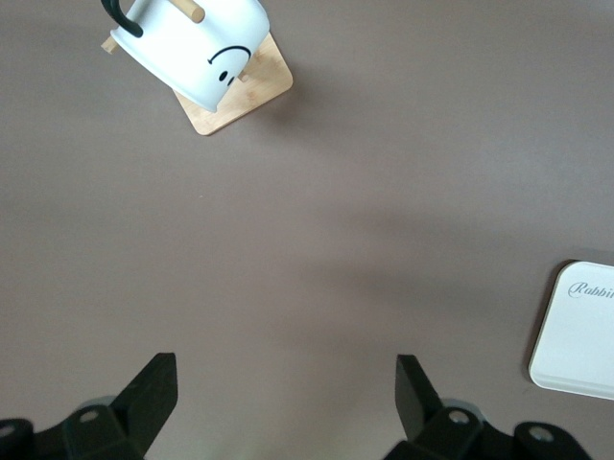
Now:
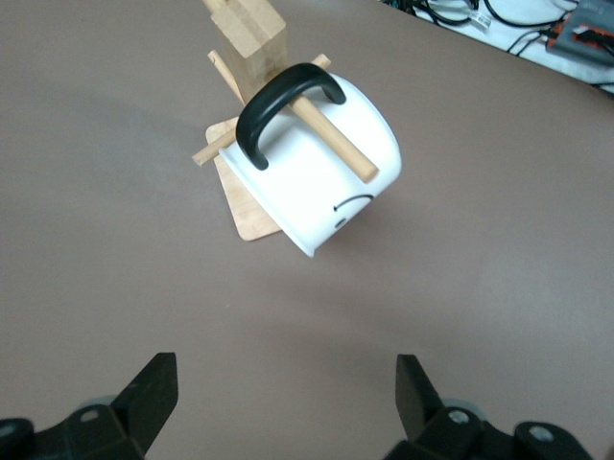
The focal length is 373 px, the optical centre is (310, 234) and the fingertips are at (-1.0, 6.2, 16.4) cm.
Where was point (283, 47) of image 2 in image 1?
out of view
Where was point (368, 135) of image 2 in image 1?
out of view
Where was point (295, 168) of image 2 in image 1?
[164, 31]
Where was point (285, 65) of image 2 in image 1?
out of view
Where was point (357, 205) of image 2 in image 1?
[232, 57]
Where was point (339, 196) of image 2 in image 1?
[210, 51]
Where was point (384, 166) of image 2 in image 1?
[240, 16]
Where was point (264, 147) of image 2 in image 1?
[137, 17]
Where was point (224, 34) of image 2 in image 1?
out of view
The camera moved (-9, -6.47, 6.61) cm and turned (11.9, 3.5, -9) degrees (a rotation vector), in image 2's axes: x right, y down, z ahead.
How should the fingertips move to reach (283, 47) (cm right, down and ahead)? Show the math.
Match in image 1: out of view, so can't triangulate
Depth ≈ 17.9 cm
Right of the camera = (x - centre x) · depth / focal length = (283 - 310) · 17.9 / 373 = -1.3 cm
Down from the camera = (y - centre y) · depth / focal length = (47 - 234) · 17.9 / 373 = -9.0 cm
Offset = (right, down, depth) - fingertips = (-1.3, -9.0, 17.9) - (-1.0, 6.2, 16.4) = (-0.3, -15.2, 1.5) cm
Is that point where the fingertips would close? no
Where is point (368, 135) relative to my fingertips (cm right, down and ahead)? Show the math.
Match in image 1: out of view, so can't triangulate
Depth ≈ 21.2 cm
Right of the camera = (x - centre x) · depth / focal length = (368 - 310) · 21.2 / 373 = 3.3 cm
Down from the camera = (y - centre y) · depth / focal length = (135 - 234) · 21.2 / 373 = -5.6 cm
Offset = (right, down, depth) - fingertips = (3.3, -5.6, 21.2) - (-1.0, 6.2, 16.4) = (4.3, -11.8, 4.8) cm
Is that point where the fingertips would close? no
